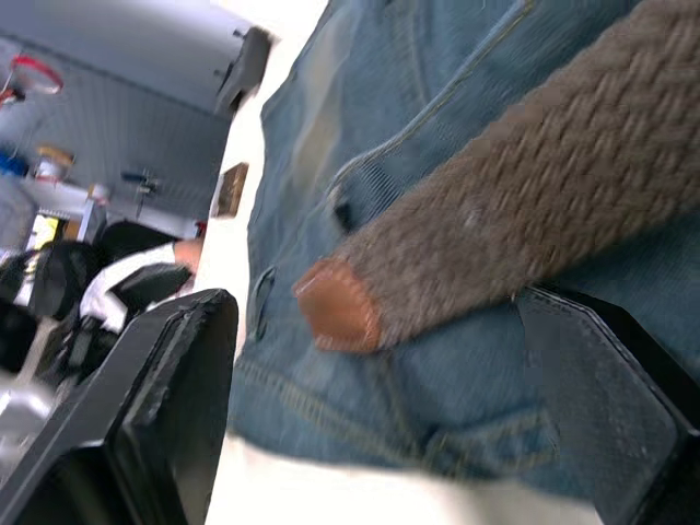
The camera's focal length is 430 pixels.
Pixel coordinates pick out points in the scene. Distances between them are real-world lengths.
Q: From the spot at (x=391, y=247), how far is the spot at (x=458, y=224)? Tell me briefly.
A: ~2.6 cm
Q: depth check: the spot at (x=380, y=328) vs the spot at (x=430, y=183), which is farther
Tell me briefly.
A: The spot at (x=380, y=328) is the farther one.
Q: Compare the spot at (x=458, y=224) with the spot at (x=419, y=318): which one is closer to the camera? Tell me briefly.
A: That's the spot at (x=458, y=224).
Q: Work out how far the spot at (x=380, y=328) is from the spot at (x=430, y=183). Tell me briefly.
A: Just about 4.8 cm.
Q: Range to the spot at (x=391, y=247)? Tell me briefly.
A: Roughly 12.0 cm.
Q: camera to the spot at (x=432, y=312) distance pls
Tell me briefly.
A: The spot at (x=432, y=312) sits about 11.6 cm away.
